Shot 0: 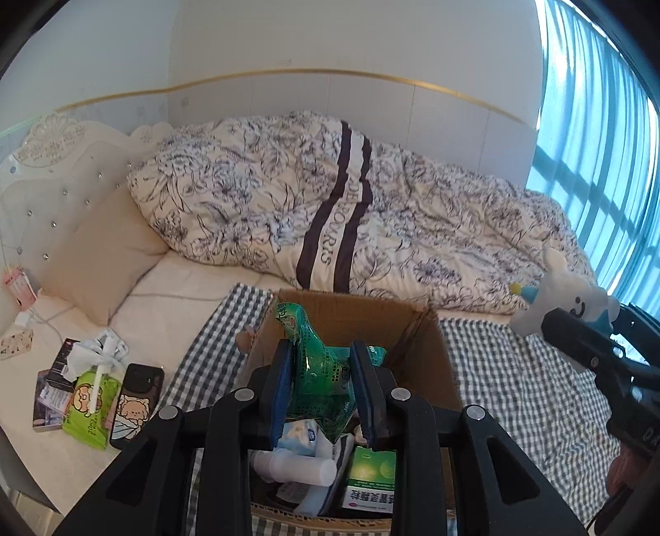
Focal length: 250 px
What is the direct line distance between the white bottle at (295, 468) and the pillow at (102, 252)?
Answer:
66.8 cm
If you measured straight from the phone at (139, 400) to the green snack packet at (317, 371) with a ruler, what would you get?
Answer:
37.8 cm
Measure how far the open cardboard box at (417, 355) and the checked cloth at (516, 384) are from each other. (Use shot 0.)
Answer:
26.6 cm
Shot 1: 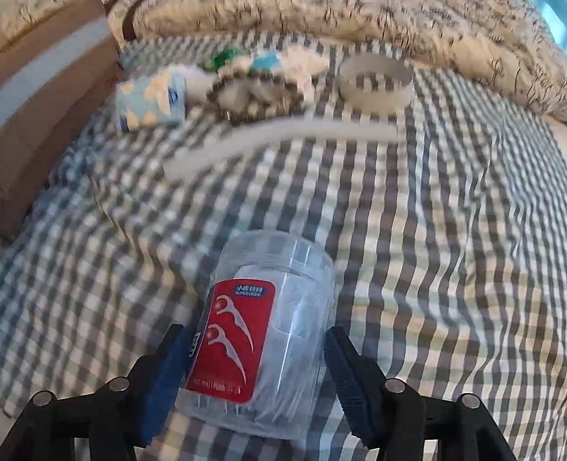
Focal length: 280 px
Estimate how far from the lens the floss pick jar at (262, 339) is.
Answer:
10.5 cm
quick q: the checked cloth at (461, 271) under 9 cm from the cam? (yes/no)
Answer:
no
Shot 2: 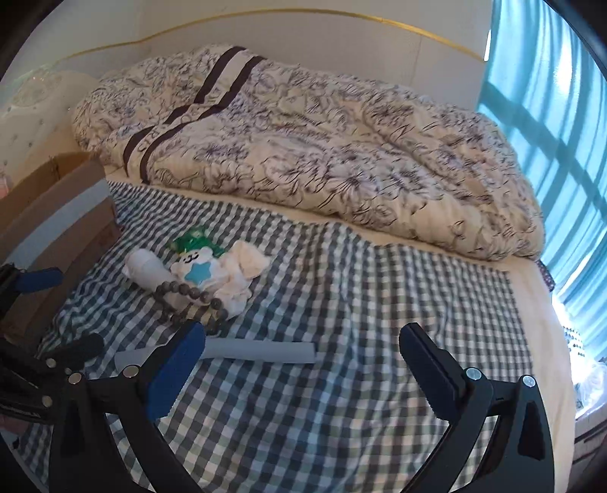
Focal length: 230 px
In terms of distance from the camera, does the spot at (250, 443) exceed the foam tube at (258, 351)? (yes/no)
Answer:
no
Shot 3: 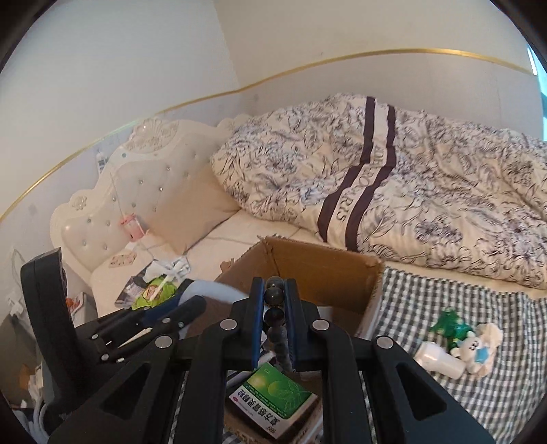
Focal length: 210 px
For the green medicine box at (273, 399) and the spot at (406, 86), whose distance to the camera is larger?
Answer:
the spot at (406, 86)
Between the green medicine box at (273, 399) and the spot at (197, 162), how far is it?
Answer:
123.1 cm
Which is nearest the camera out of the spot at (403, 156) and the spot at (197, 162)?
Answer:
the spot at (403, 156)
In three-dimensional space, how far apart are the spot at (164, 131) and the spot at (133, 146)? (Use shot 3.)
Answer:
21.0 cm
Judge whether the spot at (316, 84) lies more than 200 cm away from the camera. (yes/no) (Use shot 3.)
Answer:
no
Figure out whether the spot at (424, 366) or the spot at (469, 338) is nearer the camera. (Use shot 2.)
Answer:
the spot at (424, 366)
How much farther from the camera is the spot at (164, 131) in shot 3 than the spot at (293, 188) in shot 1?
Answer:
81.6 cm
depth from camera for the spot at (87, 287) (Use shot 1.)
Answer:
15.9 cm
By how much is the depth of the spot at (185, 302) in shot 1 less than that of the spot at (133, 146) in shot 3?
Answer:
75.4 cm
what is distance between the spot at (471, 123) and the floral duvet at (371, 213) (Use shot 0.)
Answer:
81.9 cm
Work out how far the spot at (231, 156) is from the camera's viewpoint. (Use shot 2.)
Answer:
38.2 cm
